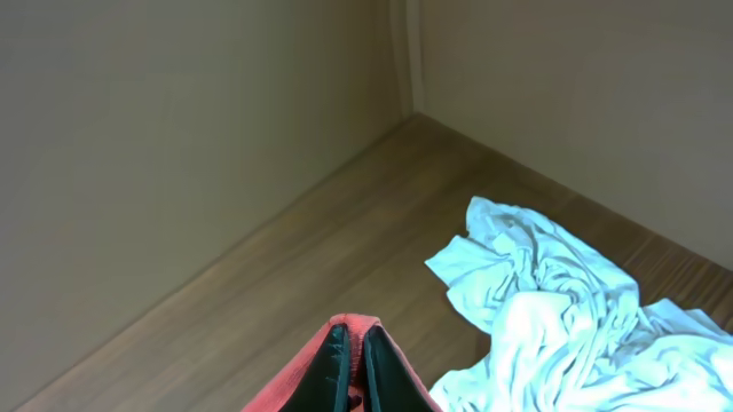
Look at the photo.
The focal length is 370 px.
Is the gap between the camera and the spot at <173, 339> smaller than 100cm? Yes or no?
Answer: Yes
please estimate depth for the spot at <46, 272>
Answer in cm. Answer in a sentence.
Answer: In this image, the depth of the spot at <46, 272> is roughly 54.0cm.
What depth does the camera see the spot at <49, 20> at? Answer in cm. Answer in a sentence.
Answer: The estimated depth of the spot at <49, 20> from the camera is 39.7cm.
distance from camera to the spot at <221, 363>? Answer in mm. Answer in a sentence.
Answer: The spot at <221, 363> is at a depth of 592mm.
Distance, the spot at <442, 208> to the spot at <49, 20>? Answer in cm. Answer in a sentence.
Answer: Between the spot at <442, 208> and the spot at <49, 20>, the distance is 59.0cm.
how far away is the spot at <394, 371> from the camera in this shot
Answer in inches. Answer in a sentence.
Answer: The estimated depth of the spot at <394, 371> from the camera is 2.6in.
